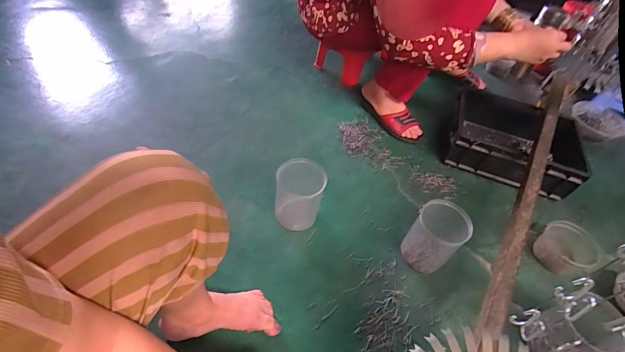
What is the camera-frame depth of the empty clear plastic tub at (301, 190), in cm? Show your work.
Opposite edges: (300, 158), (300, 231)
Physical size across the view ≈ 16.2 cm
Apparent size = 231 - 158 = 73 px
Focal length ≈ 350 px
Distance from the camera = focal length * physical size / apparent size = 350 * 16.2 / 73 = 77.7 cm
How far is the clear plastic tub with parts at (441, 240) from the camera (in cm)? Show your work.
Opposite edges: (405, 262), (461, 207)
Physical size across the view ≈ 16.4 cm
Apparent size = sqrt((461 - 405)^2 + (262 - 207)^2) = 78 px
Distance from the camera = focal length * physical size / apparent size = 350 * 16.4 / 78 = 73.6 cm
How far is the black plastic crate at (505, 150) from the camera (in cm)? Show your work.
Opposite edges: (450, 127), (590, 174)
Physical size across the view ≈ 41.9 cm
Apparent size = sqrt((590 - 450)^2 + (174 - 127)^2) = 148 px
Distance from the camera = focal length * physical size / apparent size = 350 * 41.9 / 148 = 99.1 cm
